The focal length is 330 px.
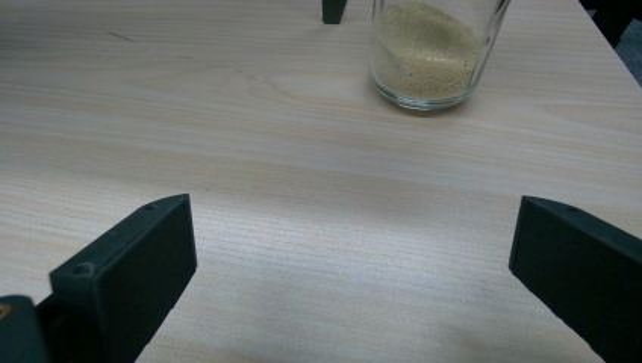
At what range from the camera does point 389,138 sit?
0.150m

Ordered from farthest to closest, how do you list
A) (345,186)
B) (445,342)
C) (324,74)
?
(324,74) > (345,186) > (445,342)

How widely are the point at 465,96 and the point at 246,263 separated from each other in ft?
0.406

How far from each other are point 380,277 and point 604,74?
16.9 cm

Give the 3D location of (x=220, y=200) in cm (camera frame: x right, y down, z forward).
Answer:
(-4.0, 0.8, 13.2)

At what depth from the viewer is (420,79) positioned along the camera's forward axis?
0.478 ft

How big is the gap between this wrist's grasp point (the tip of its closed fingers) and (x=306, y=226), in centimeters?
2.0

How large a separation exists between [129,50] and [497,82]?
0.222 meters

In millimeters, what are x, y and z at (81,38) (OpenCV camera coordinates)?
(-165, -98, 225)

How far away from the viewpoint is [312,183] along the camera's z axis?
13.5 centimetres

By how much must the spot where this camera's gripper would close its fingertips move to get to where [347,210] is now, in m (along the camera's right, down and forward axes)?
(0.001, 0.005, 0.014)

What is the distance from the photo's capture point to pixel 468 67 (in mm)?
143

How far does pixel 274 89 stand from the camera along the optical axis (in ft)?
0.579

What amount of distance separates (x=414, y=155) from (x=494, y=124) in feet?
0.145

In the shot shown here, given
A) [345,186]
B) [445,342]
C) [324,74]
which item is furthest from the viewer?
[324,74]

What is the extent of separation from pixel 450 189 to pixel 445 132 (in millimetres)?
33

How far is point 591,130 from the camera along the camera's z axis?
14.7 cm

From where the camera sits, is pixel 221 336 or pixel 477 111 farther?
pixel 477 111

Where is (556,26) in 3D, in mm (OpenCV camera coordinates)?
(148, -98, 205)

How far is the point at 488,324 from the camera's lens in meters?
0.098

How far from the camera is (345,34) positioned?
0.693 feet

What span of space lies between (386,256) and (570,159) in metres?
0.092

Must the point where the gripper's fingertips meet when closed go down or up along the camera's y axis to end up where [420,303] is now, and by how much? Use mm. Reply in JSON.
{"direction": "down", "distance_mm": 32}

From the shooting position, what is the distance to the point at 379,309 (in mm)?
102

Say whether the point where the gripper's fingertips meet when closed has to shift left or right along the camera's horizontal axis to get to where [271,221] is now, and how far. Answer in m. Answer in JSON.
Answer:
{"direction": "left", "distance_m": 0.027}

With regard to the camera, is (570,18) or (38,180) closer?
(38,180)

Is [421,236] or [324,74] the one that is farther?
[324,74]
